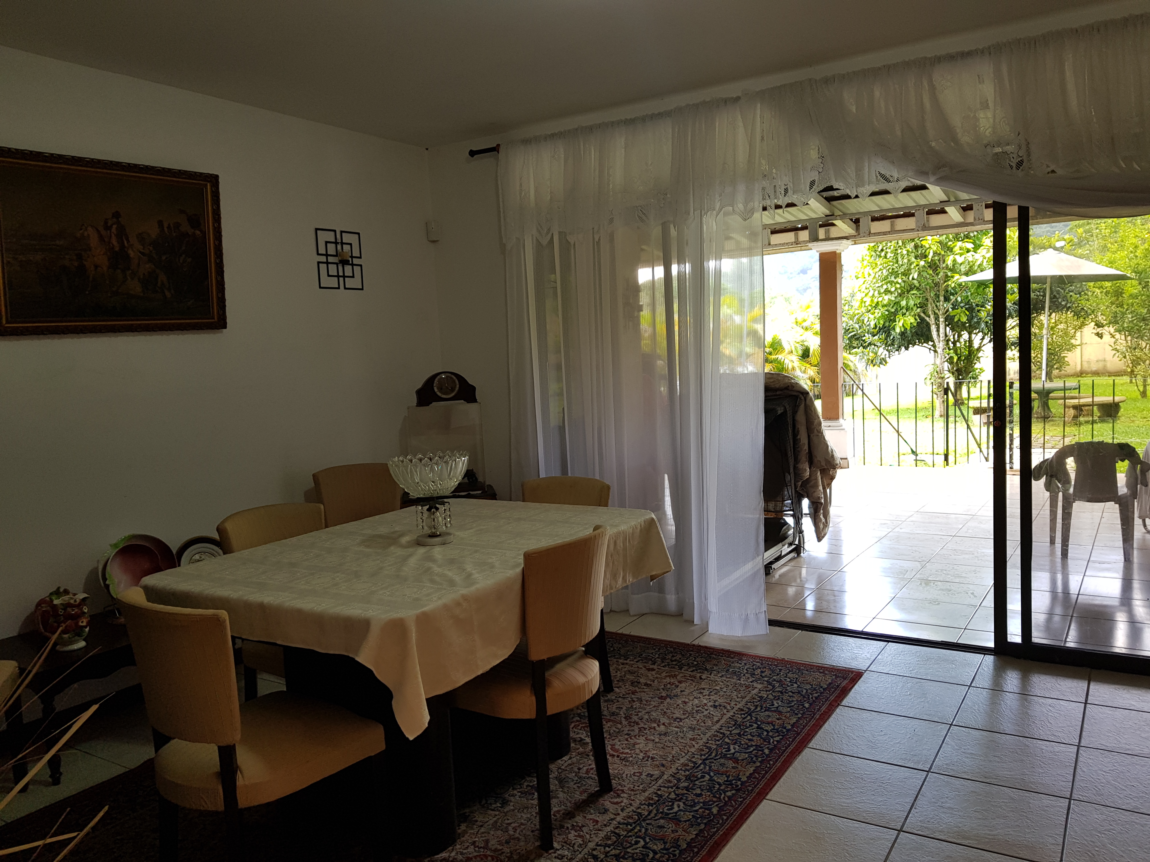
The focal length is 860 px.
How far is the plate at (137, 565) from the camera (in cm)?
355.6
